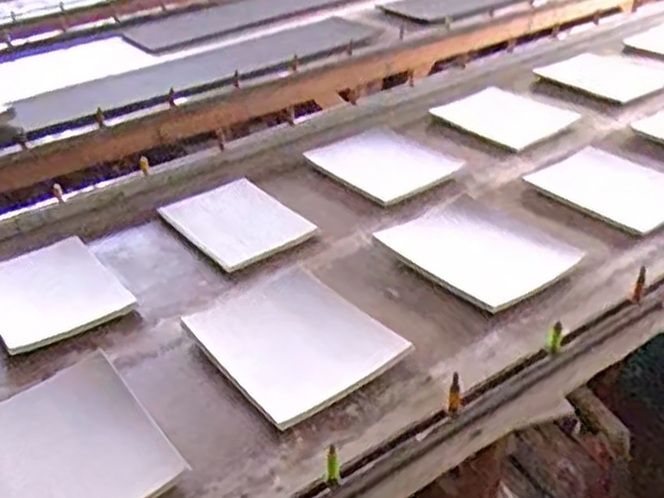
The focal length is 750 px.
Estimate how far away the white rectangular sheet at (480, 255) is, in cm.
131.9
